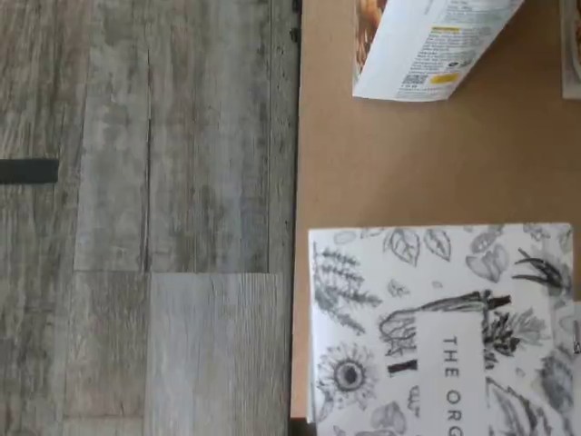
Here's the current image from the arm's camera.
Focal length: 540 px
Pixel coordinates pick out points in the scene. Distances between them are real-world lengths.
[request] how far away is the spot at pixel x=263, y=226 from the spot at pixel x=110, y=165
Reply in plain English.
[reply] Best guess: 11.8 cm.
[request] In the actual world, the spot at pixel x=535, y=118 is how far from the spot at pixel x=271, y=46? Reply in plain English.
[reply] Straight line: 19.5 cm.
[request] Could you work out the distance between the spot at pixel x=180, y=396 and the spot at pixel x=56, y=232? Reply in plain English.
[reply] 14.2 cm or so.
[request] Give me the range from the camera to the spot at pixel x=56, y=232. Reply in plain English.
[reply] 38.5 cm, roughly.
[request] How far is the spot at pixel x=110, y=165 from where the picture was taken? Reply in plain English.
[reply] The spot at pixel x=110, y=165 sits about 39.4 cm away.
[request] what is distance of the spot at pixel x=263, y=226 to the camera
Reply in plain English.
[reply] 39.2 cm or so.
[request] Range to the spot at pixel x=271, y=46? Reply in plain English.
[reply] I'd say 41.4 cm.
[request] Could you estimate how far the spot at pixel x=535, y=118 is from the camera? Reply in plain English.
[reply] 33.1 cm, roughly.
